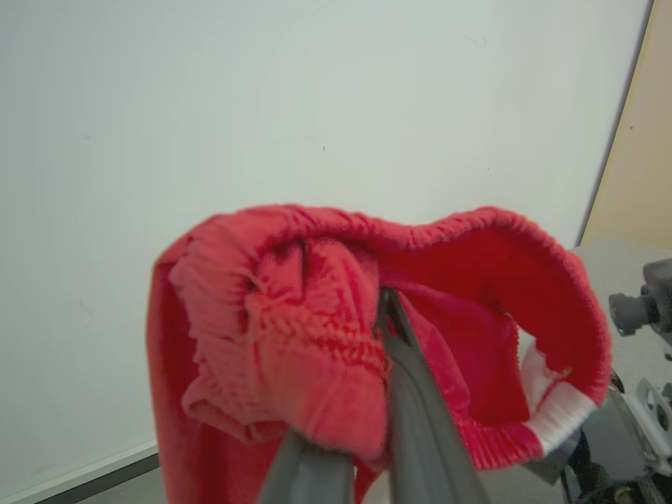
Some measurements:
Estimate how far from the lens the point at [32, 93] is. Approx. 0.425 m.
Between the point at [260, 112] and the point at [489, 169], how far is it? Approx. 0.699 m.
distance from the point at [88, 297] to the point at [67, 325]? Approx. 0.051 m.
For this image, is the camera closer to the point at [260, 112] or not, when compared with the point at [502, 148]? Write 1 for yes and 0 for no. 1
